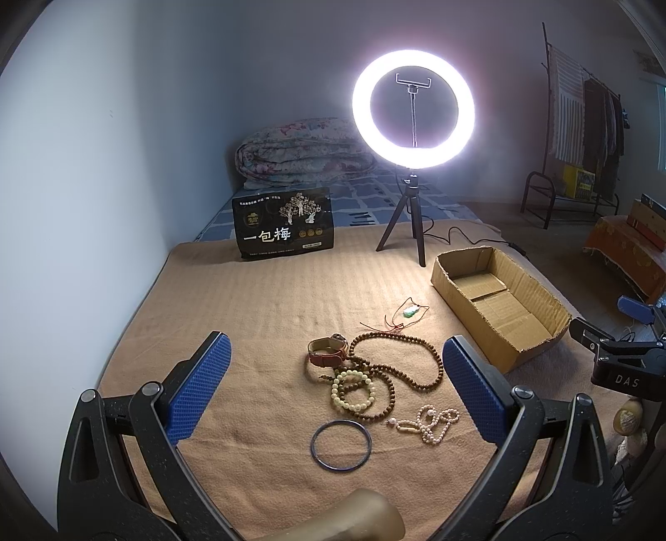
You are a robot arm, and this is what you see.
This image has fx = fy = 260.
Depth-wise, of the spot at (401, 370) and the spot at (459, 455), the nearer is the spot at (459, 455).
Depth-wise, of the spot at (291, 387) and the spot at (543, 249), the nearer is the spot at (291, 387).
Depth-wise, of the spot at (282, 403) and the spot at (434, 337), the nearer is the spot at (282, 403).
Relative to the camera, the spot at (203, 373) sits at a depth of eight centimetres.
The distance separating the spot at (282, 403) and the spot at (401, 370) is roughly seventeen centimetres.
